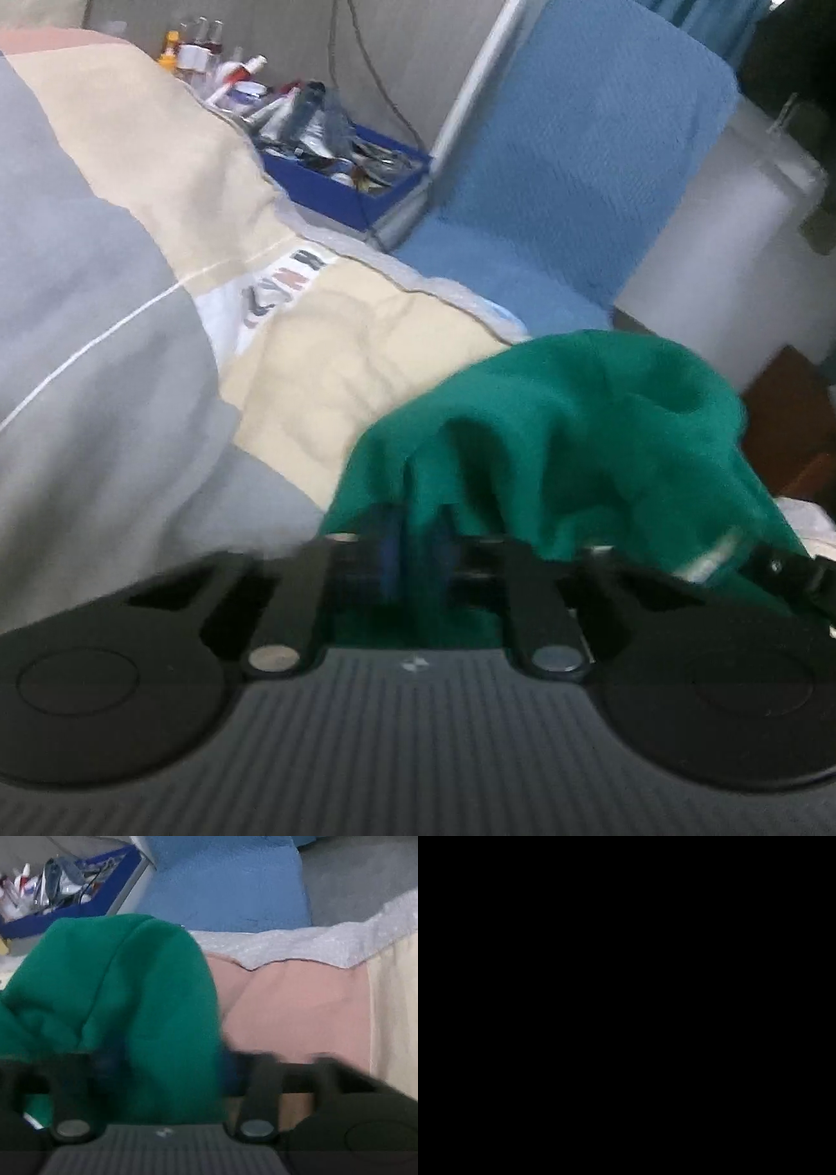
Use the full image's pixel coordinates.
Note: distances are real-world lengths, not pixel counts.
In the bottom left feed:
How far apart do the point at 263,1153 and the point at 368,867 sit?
153.0cm

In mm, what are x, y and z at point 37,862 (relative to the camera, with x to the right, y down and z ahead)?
(-547, -456, 820)

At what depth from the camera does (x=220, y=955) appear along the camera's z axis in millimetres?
257

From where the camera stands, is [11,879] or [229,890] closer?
[229,890]

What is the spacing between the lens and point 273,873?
0.64 m

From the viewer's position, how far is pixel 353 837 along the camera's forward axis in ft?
4.68

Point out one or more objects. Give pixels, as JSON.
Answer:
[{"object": "hoodie", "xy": [119, 998]}]

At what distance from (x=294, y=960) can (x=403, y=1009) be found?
0.10 m

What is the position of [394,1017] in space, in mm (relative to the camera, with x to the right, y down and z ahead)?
(107, 10, 157)

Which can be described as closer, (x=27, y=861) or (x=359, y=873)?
(x=27, y=861)

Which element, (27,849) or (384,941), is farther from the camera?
(27,849)

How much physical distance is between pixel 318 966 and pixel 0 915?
33.90 inches

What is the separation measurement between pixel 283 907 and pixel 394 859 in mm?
1141

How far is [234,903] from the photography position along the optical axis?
2.024ft

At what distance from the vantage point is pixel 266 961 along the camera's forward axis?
23.9cm

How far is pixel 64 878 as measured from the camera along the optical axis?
0.72 metres

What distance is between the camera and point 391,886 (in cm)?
111.3

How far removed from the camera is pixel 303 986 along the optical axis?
0.700 feet
